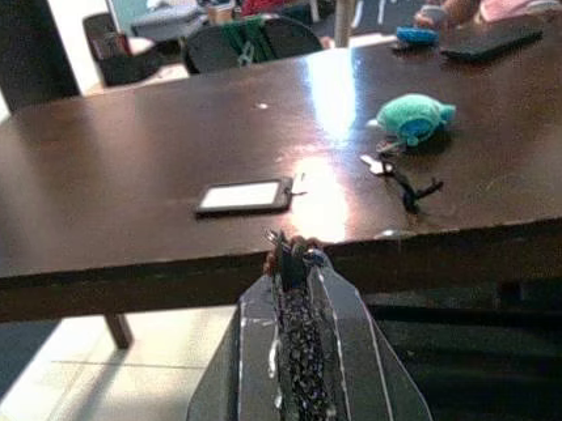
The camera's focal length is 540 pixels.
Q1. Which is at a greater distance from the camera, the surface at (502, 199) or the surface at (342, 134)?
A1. the surface at (342, 134)

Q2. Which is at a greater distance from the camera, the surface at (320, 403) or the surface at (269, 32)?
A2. the surface at (269, 32)

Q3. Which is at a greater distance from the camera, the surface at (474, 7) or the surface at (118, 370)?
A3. the surface at (474, 7)

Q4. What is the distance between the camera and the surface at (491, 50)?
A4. 81.1 cm

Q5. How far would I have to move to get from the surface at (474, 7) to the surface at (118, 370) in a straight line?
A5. 134.2 cm

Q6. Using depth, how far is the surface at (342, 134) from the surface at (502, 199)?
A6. 23.9 cm

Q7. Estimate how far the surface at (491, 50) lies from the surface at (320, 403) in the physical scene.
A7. 83.7 cm

